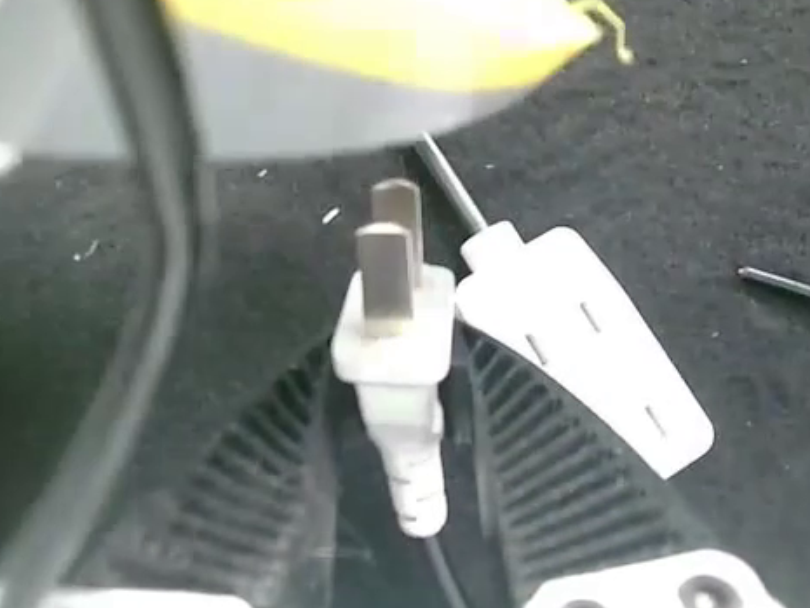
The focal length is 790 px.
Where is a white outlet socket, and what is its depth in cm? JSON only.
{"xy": [594, 347], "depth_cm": 14.8}
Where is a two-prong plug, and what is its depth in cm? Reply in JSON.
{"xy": [389, 340], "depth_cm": 11.0}
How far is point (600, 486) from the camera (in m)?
0.093
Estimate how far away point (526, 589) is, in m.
0.080
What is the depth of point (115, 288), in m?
0.153
